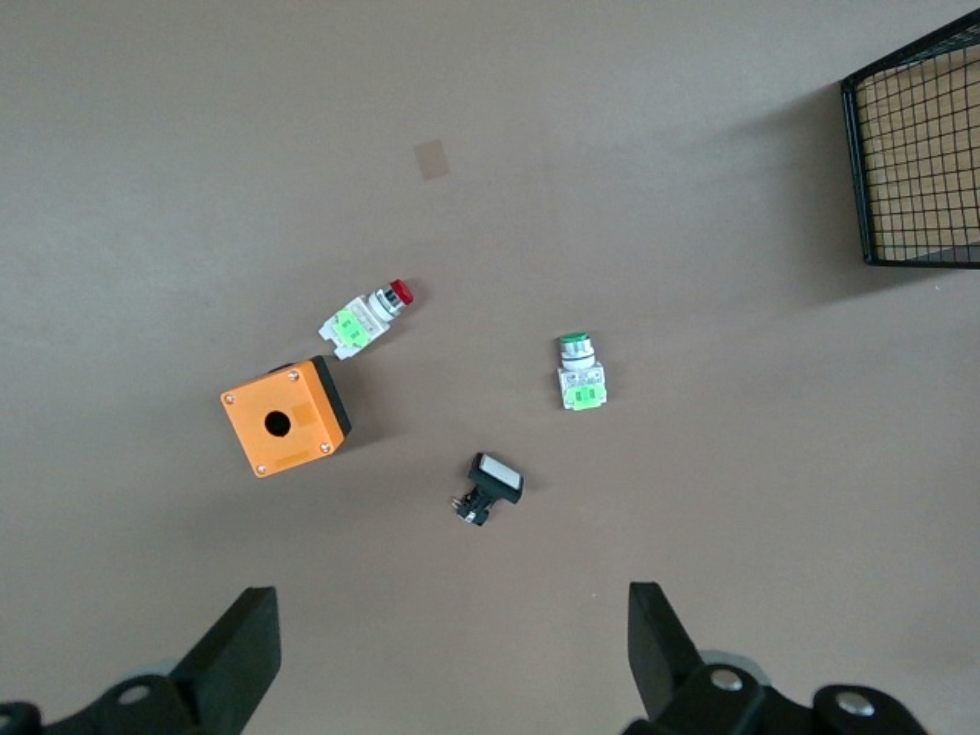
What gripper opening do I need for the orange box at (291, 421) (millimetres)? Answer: ~88 mm
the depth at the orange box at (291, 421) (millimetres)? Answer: ~476 mm
